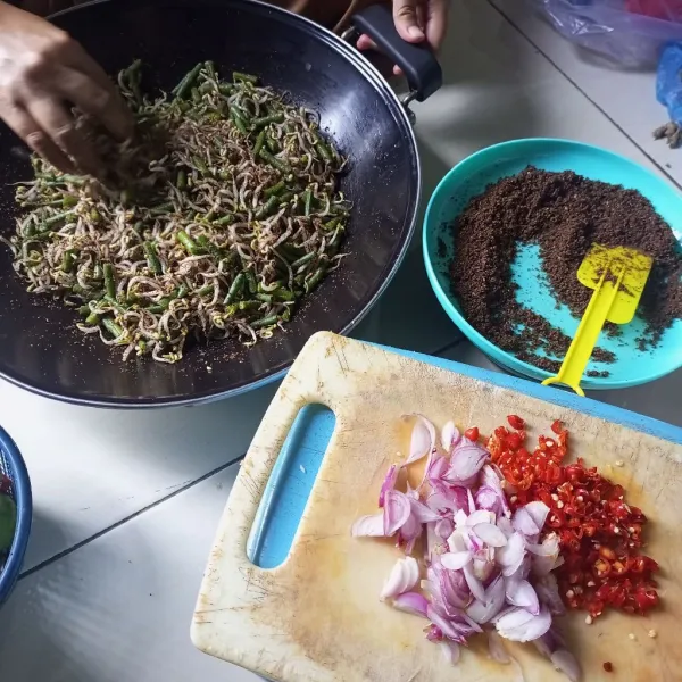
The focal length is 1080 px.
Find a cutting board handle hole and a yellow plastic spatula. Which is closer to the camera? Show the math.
Cutting board handle hole: pixel (290, 485), depth ≈ 56.4 cm
Yellow plastic spatula: pixel (604, 304), depth ≈ 67.2 cm
Depths: 56.4 < 67.2
Answer: cutting board handle hole
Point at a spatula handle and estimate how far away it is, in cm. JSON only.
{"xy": [587, 334], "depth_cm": 65.5}
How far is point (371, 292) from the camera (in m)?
0.62
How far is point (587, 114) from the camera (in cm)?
80.3
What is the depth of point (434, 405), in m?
0.57
